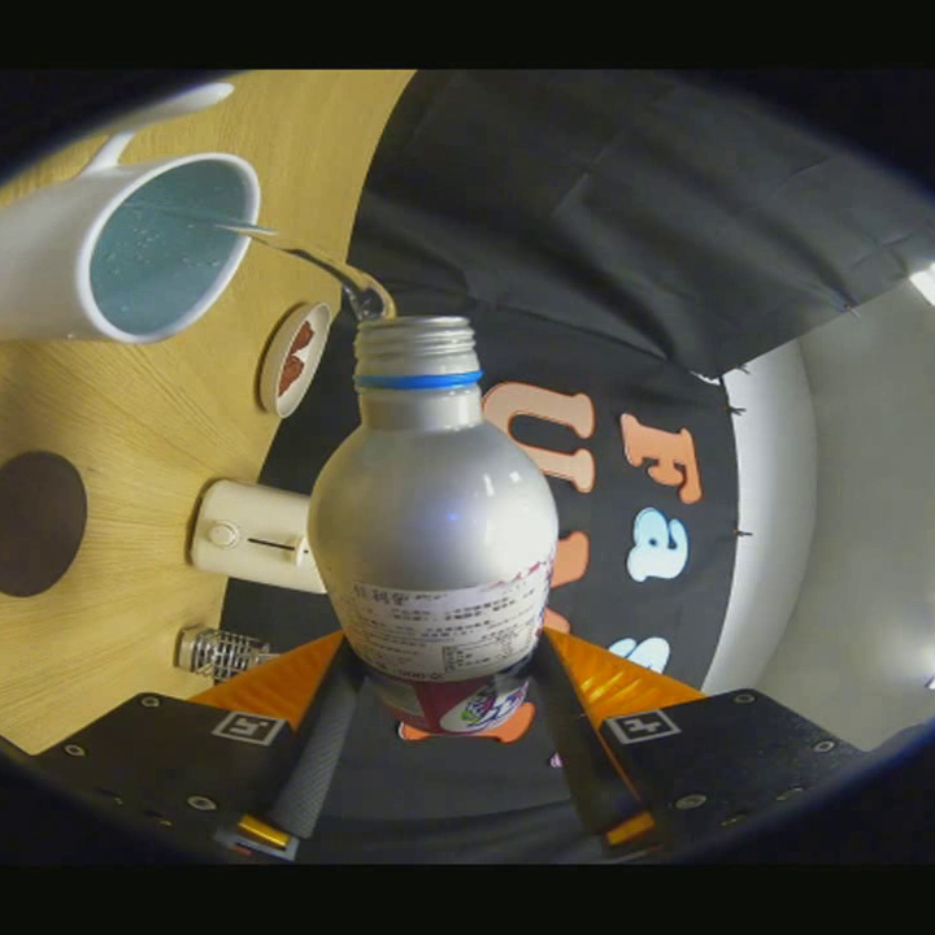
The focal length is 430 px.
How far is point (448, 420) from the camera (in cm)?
9.4
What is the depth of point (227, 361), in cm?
38.7
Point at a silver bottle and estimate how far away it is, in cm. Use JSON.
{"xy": [433, 511], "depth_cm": 8.9}
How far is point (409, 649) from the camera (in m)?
0.10
